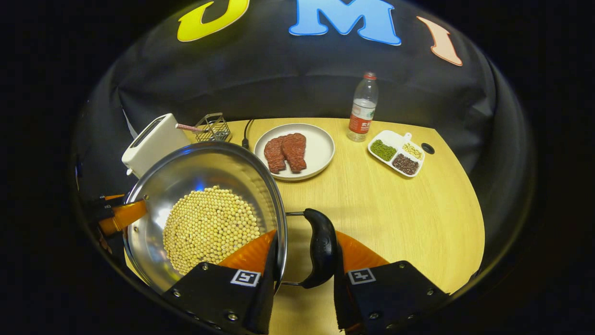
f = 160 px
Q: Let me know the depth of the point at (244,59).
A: Approx. 33.6 cm.
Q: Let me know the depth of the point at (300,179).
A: Approx. 35.6 cm.
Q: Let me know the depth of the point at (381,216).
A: Approx. 26.5 cm.
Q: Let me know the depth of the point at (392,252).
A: Approx. 20.6 cm.
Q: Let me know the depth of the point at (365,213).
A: Approx. 28.0 cm.
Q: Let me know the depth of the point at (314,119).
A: Approx. 51.8 cm.
